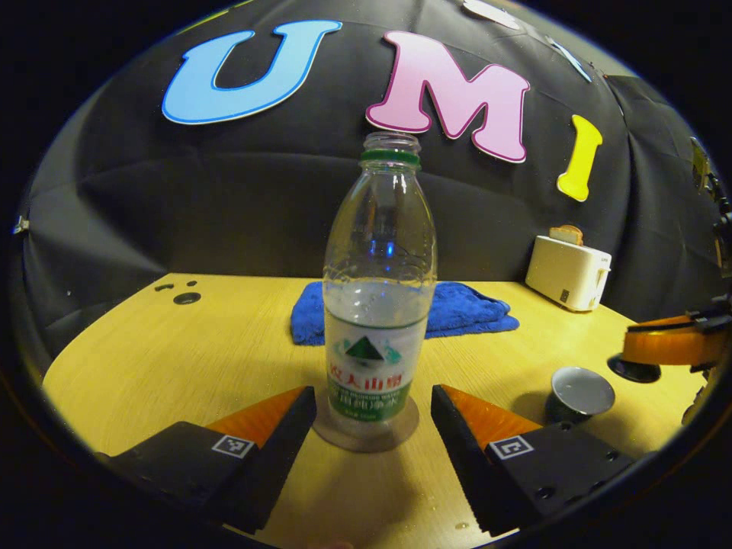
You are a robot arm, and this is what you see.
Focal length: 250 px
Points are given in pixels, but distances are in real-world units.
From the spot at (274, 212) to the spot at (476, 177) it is 39.4 centimetres.
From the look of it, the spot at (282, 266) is 46.6 centimetres from the camera.
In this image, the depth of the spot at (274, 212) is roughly 39.9 centimetres.
